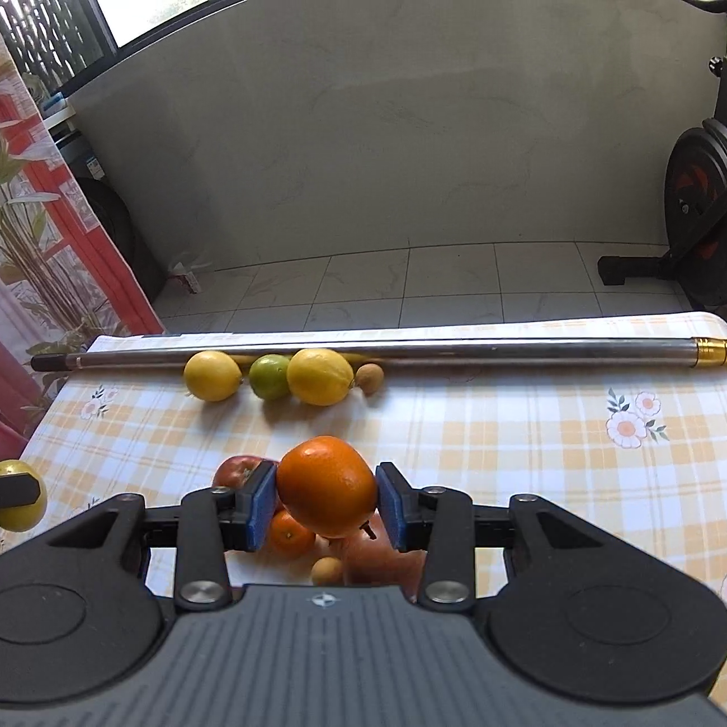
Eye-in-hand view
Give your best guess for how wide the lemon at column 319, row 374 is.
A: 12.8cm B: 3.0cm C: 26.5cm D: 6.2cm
D
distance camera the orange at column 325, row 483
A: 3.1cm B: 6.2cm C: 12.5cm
C
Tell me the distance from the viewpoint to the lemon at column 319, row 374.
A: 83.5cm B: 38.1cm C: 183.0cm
B
